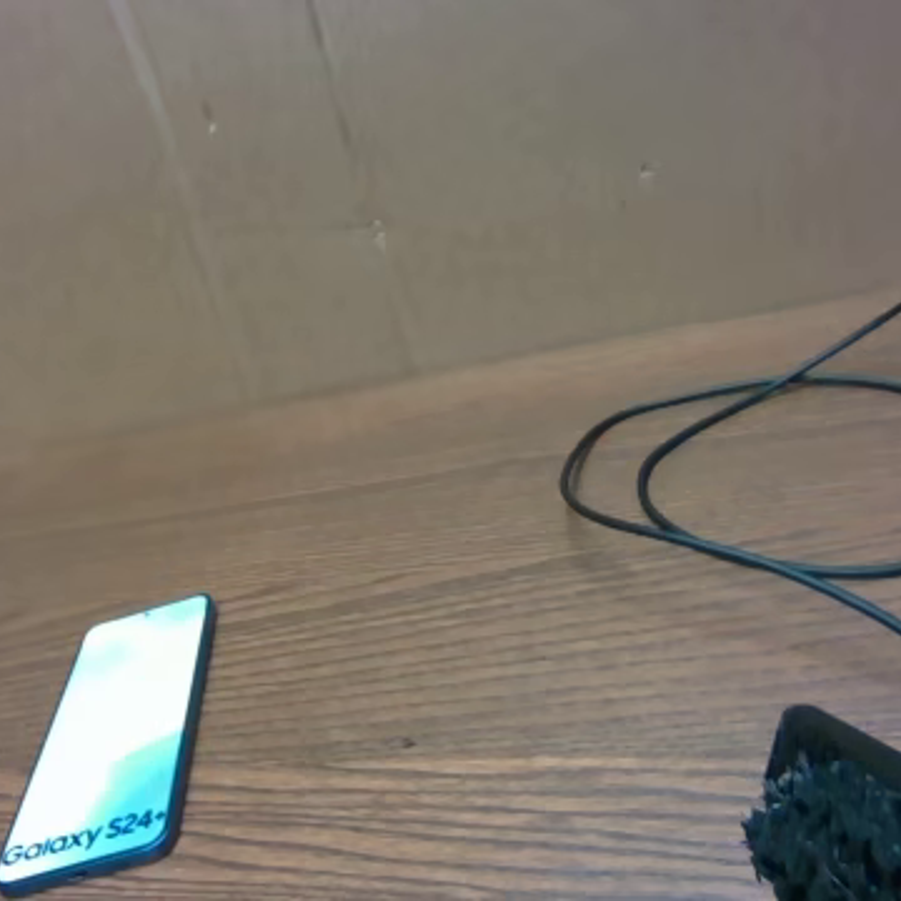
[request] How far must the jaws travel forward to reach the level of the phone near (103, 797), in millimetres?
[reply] about 174 mm
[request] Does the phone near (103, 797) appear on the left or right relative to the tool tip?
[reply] left
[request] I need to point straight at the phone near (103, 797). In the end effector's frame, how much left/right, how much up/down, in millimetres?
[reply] left by 116 mm; down by 202 mm
